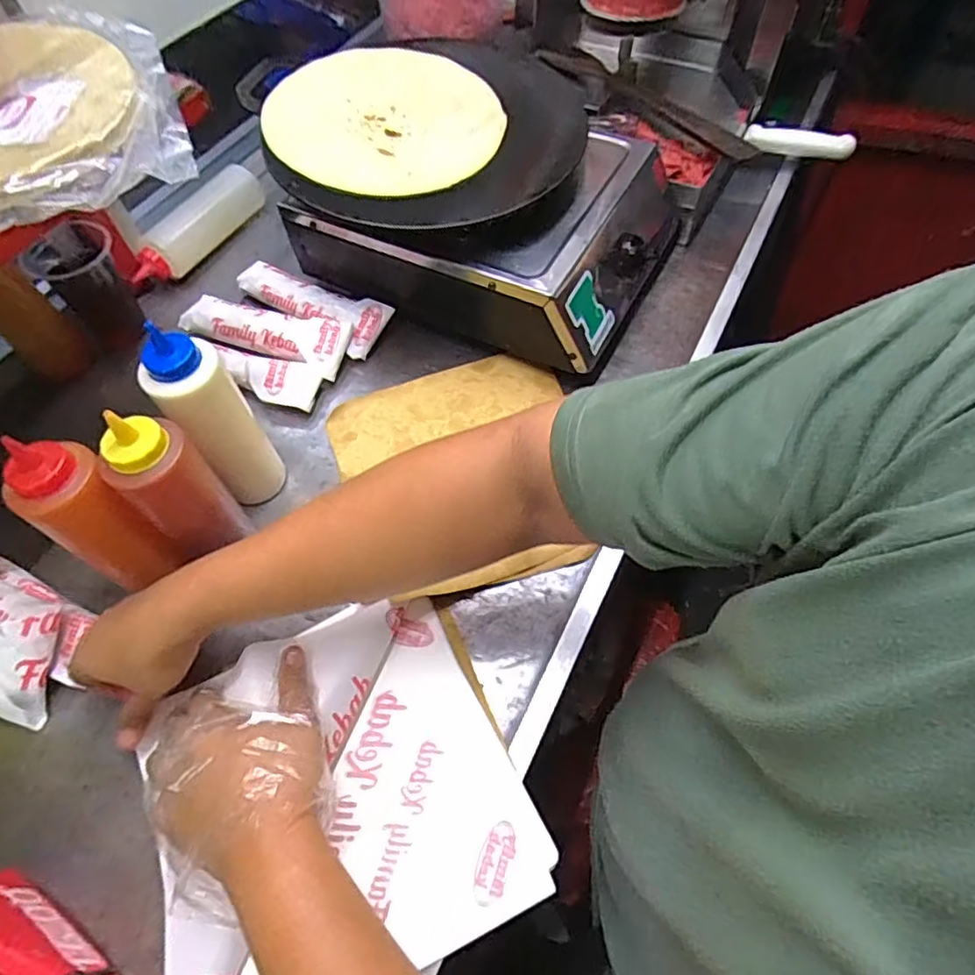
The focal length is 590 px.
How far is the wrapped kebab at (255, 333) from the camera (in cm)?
67.6
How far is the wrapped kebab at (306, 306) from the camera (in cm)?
69.6
